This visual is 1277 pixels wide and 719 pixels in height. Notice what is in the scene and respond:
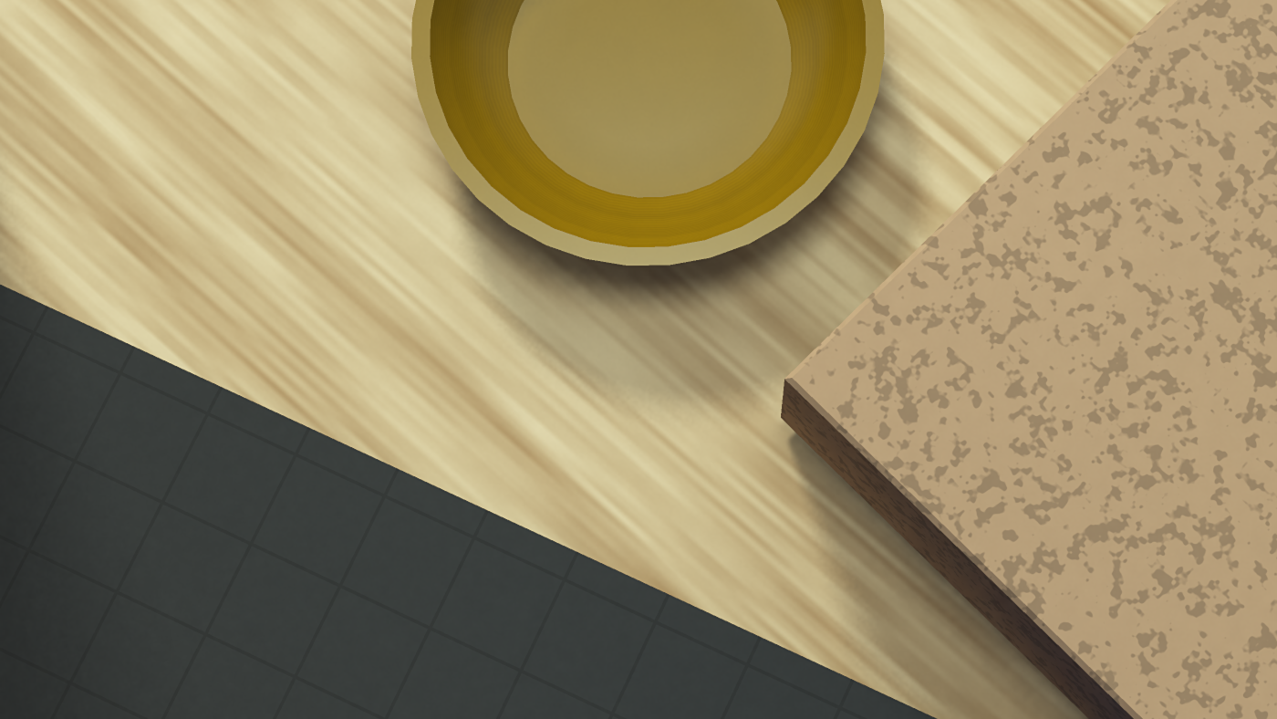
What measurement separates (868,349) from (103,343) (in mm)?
128

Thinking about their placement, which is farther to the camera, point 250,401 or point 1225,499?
point 250,401

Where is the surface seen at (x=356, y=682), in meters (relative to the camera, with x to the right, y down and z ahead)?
(-0.045, 0.051, 0.452)

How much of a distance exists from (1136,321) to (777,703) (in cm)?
8.3

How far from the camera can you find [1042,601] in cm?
42.0

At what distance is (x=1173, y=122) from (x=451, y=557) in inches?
5.23

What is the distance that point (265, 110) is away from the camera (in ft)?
1.560

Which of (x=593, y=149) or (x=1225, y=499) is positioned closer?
(x=1225, y=499)

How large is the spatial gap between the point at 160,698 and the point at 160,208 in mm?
82

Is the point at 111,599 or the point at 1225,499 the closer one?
the point at 1225,499

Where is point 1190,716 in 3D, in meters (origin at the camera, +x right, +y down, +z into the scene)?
(0.081, 0.052, 0.416)

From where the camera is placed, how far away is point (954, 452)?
16.76 inches

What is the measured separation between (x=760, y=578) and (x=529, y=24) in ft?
0.329

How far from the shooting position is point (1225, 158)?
0.434 metres

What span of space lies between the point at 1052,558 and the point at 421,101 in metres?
0.125

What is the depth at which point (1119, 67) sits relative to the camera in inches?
17.24

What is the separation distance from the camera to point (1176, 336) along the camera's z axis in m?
0.428

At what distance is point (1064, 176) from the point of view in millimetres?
434

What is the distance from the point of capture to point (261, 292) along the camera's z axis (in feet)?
1.537

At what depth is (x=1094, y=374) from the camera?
428 millimetres

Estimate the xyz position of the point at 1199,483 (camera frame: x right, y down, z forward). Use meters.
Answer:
(0.084, 0.018, 0.424)
